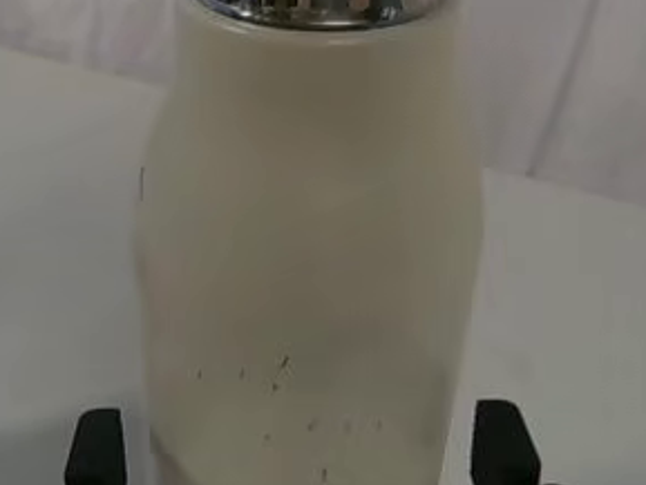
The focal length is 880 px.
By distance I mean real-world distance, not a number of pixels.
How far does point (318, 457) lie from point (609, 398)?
222 mm

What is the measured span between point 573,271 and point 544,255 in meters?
0.016

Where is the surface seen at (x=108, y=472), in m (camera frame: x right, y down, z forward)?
(-0.040, 0.042, 0.165)

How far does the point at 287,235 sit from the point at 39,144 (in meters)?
0.388

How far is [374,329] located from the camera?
0.154 metres

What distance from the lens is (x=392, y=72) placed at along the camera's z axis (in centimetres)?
13.5

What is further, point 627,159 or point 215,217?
point 627,159

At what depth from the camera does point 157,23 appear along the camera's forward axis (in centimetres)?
60.7

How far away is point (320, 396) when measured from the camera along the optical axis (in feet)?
0.509

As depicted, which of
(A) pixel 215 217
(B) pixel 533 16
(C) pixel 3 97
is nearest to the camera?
(A) pixel 215 217

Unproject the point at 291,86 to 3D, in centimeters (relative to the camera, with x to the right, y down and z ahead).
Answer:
(-0.5, -2.3, 12.9)

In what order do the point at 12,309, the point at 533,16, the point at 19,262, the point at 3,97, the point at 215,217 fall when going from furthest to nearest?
the point at 3,97 → the point at 533,16 → the point at 19,262 → the point at 12,309 → the point at 215,217

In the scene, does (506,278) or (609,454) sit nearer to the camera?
(609,454)

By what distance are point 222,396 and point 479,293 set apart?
26.0cm

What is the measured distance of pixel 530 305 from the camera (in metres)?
0.397

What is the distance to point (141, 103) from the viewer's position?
53.4 centimetres

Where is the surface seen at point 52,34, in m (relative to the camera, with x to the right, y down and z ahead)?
(-0.207, -0.159, 0.650)

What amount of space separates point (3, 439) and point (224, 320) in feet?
0.685

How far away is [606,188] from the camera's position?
0.534 meters

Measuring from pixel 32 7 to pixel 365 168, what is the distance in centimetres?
58.0

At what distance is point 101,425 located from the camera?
0.180 m

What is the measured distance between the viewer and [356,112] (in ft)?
0.433
